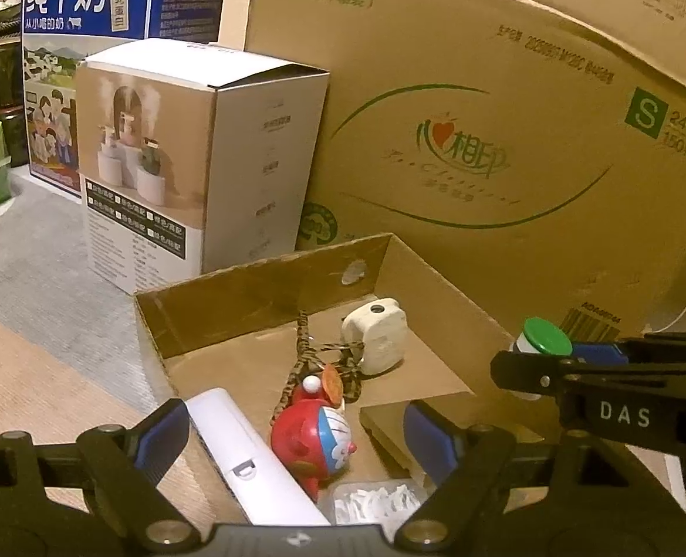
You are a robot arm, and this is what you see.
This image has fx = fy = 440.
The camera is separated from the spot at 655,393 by 11.8 centimeters.
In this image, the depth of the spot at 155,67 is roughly 22.1 centimeters.
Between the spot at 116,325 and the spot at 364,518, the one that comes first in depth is the spot at 364,518.
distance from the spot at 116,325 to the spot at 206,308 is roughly 8.4 centimeters
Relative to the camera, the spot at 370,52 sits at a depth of 29.2 centimeters.
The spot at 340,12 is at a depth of 28.4 centimeters.
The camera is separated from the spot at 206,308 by 27.5 centimeters.
